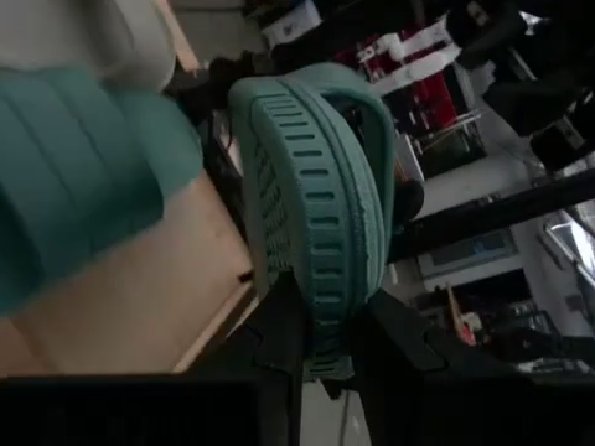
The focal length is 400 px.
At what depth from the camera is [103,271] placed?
257 mm

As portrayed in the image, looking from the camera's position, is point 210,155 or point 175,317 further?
point 210,155

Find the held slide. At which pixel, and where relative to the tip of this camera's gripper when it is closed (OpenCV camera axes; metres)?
(310,186), offset (-0.005, -0.028, -0.023)

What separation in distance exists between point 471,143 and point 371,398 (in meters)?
5.22

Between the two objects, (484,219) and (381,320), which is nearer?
(381,320)

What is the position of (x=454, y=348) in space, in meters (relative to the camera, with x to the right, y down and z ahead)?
(0.026, 0.021, 0.066)

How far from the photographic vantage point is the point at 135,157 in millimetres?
216

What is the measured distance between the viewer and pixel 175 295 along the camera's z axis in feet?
1.03

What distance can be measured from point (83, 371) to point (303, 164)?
0.664 feet

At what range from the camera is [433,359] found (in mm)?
62

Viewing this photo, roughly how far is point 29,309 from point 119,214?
0.07m

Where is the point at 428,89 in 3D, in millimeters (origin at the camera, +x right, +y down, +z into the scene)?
(1178, -1201, 3644)

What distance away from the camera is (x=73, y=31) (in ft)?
0.86

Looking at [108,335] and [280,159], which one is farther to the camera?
[108,335]

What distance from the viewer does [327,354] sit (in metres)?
0.09

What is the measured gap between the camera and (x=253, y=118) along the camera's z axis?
10.1 cm

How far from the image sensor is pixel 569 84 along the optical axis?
338 millimetres
